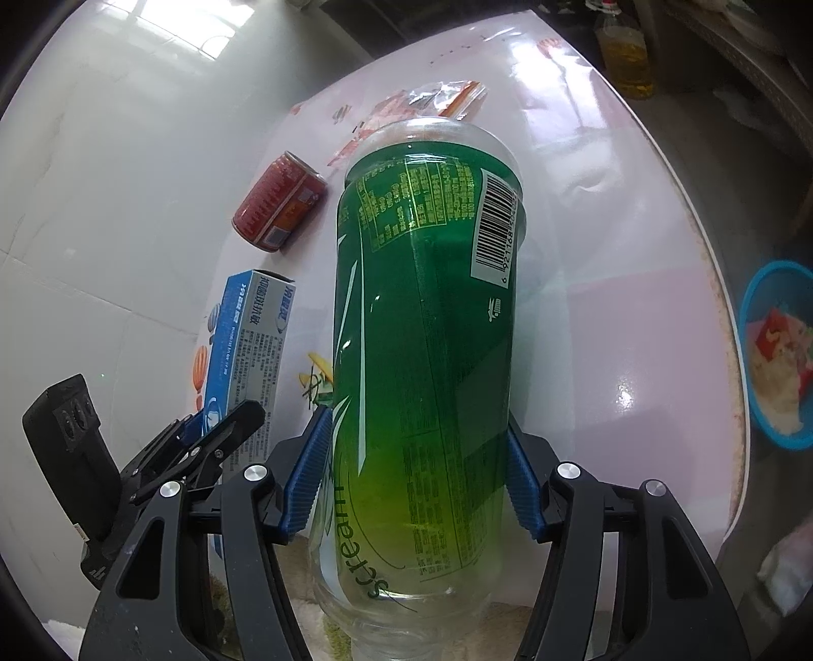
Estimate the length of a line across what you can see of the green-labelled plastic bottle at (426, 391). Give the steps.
True size ≈ 5.4 cm
Edges: (332, 381), (509, 400)
Size in pixels = sqrt((509 - 332)^2 + (400 - 381)^2) = 178 px
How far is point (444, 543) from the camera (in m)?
0.078
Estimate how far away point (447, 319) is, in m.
0.084
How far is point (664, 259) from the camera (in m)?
0.105
